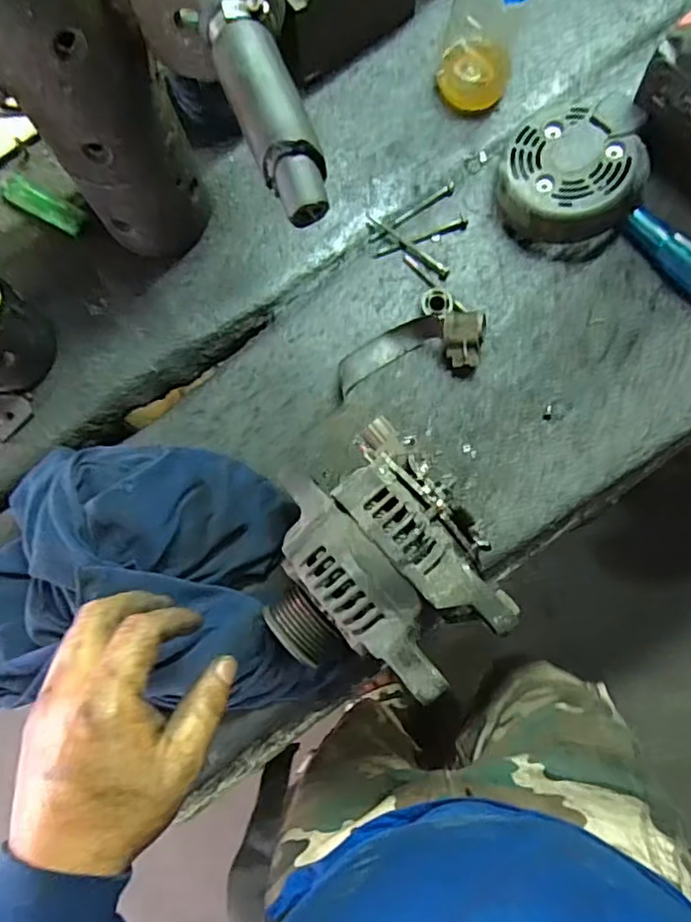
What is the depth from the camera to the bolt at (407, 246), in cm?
50.9
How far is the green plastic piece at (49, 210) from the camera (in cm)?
52.0
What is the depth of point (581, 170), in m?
0.472
